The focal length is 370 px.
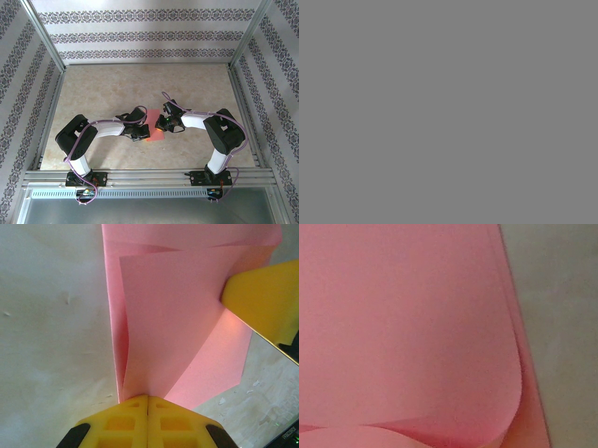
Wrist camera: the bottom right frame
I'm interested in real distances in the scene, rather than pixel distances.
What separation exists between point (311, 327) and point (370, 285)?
0.085ft

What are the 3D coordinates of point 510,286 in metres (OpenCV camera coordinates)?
(0.010, -0.008, 0.062)

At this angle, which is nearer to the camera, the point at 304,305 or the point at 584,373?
the point at 584,373

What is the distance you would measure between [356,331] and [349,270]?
0.046 feet

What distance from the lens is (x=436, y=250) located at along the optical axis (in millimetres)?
67

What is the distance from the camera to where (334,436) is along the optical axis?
0.10 m

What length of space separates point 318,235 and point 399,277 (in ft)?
0.08

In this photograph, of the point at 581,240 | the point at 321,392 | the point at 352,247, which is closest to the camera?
the point at 581,240

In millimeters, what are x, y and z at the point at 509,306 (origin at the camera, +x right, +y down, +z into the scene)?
(10, -5, 63)

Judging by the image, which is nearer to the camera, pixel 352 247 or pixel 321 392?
pixel 352 247

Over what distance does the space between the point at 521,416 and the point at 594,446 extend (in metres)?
0.01

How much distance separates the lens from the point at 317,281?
87 mm

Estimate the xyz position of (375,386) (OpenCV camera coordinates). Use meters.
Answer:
(-0.018, 0.012, 0.087)

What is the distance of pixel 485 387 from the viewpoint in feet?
0.23

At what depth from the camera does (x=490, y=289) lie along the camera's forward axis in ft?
0.21

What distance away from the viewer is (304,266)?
0.288 feet

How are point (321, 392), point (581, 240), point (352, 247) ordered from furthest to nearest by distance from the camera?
point (321, 392), point (352, 247), point (581, 240)

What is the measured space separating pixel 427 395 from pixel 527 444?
2.3 centimetres

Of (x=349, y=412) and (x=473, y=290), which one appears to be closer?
(x=473, y=290)

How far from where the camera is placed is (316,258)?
0.09 metres

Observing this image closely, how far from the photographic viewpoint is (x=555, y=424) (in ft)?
0.21

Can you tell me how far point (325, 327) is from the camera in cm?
9.0

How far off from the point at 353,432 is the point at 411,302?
0.145 ft
